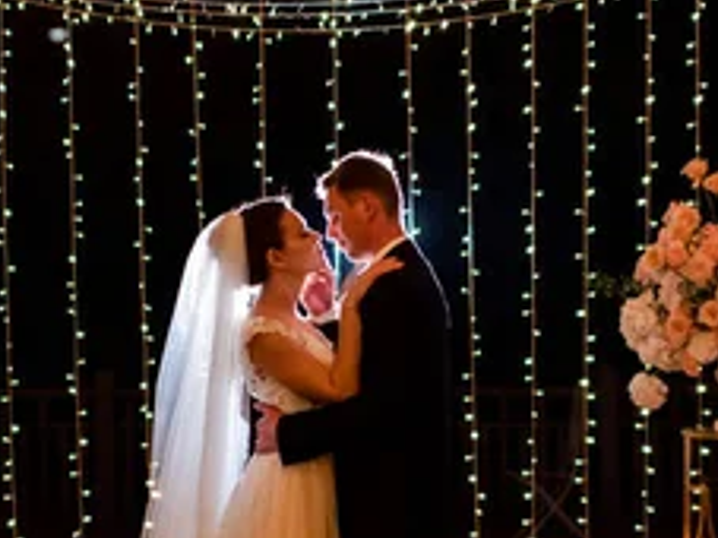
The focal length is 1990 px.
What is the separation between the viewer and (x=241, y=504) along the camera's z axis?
4.78 metres

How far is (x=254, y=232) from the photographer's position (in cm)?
488

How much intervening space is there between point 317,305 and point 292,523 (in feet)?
2.38

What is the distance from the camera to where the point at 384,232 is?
16.0 feet

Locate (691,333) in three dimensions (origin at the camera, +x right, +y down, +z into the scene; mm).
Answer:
(1001, 197, 6052)

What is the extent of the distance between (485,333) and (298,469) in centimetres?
930

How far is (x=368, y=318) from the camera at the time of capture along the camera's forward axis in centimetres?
470

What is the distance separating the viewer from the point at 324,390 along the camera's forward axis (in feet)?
15.6

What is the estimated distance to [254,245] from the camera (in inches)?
193

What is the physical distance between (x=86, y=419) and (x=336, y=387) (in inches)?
301

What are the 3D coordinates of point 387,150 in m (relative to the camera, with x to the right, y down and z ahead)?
(0.19, -0.81, 13.74)

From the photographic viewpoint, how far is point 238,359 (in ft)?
16.2

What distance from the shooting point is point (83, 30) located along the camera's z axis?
45.3 feet

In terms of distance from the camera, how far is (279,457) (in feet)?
15.7

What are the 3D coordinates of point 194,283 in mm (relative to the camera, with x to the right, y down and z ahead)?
(-415, 36, 5003)

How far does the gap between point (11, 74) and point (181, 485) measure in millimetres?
9080
